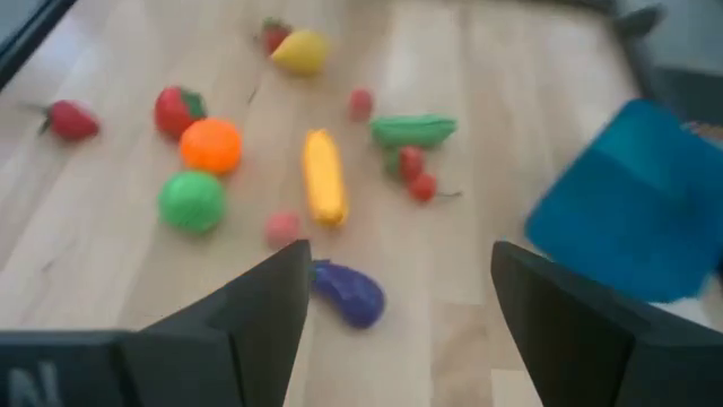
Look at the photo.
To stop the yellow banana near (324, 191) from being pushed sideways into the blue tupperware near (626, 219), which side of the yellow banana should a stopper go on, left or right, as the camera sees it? Right.
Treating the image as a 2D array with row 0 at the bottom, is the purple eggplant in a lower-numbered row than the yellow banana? Yes.
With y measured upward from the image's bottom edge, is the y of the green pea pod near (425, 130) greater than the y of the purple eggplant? Yes.
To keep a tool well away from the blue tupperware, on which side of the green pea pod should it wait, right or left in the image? Left.
